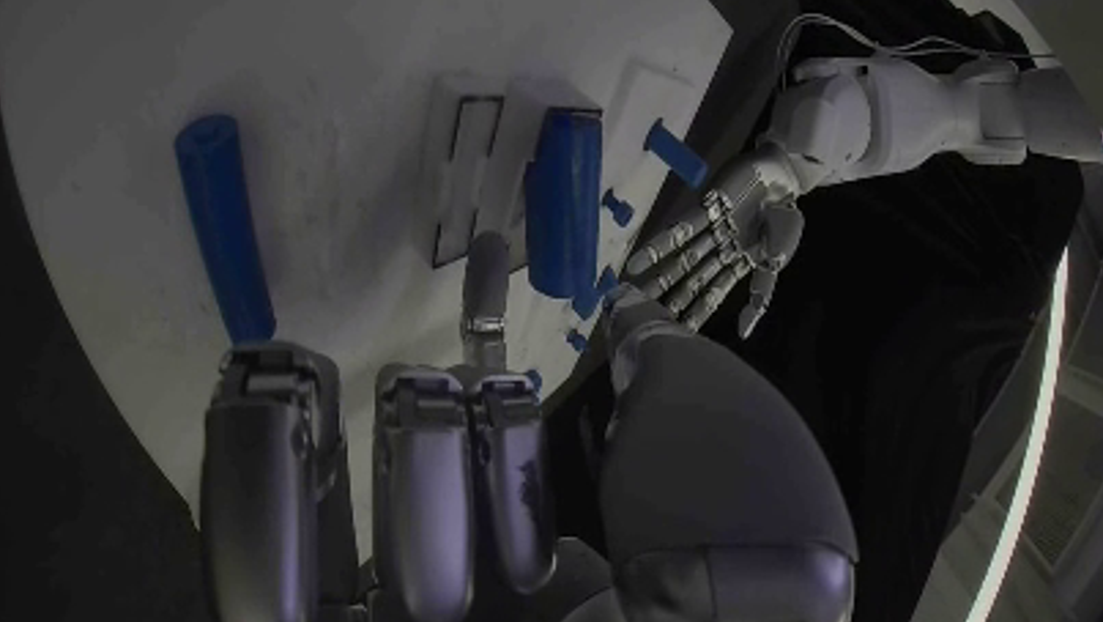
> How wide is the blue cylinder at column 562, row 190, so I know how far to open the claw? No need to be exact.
About 3 cm.
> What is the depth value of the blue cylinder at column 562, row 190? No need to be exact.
Depth: 13 cm.
